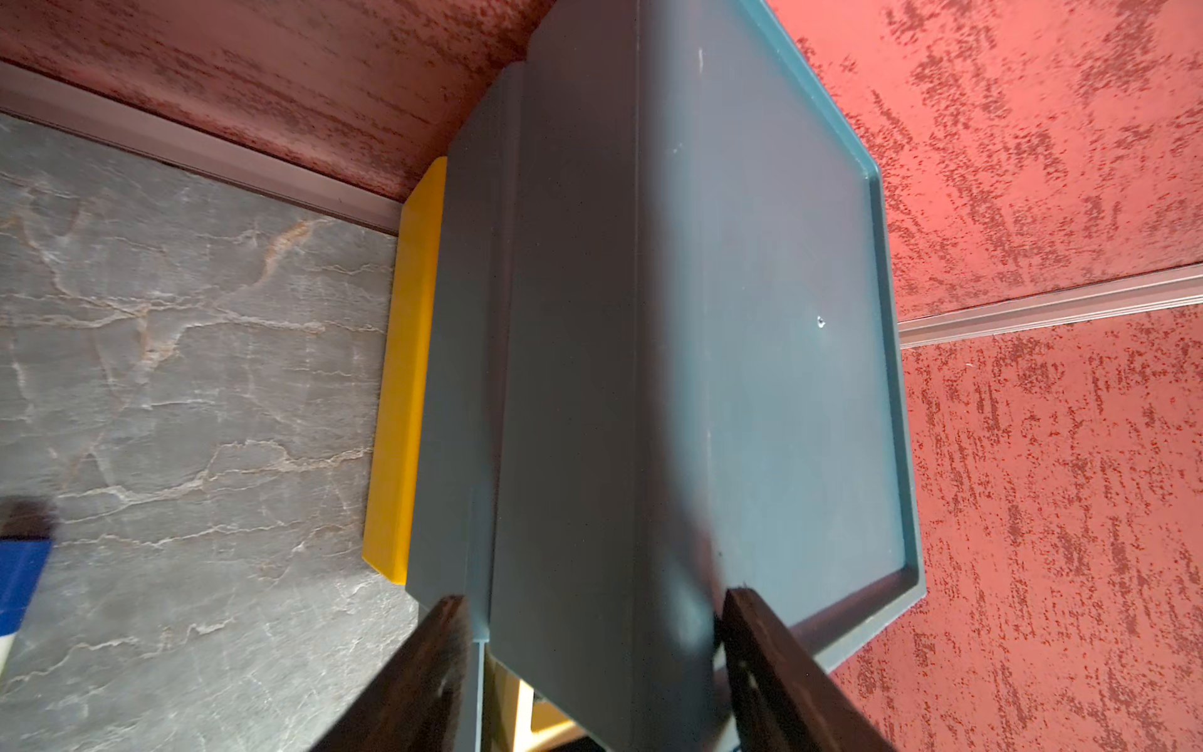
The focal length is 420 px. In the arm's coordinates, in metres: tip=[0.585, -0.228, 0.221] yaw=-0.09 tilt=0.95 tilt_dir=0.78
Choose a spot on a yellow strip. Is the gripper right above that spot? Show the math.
Yellow strip: pixel (411, 311)
Where the gripper would land: (596, 611)
Gap right in the picture ≈ 0.001 m
Gap up in the picture ≈ 0.105 m
Picture right, in the arm's axes = (cos(yaw), sin(yaw)) = (cos(-0.09), sin(-0.09)) = (0.996, -0.090)
Picture up, in the arm's axes = (-sin(yaw), cos(yaw)) = (0.090, 0.996)
Move = gap right × picture right + gap up × picture up = 0.001 × (0.996, -0.090) + 0.105 × (0.090, 0.996) = (0.010, 0.104) m
Target = tip + move = (0.585, -0.228) + (0.010, 0.104) = (0.595, -0.124) m
Length of the move = √(0.010² + 0.104²) = 0.104 m
Lined up (within 0.02 m)? 0.104 ≥ 0.02, so no
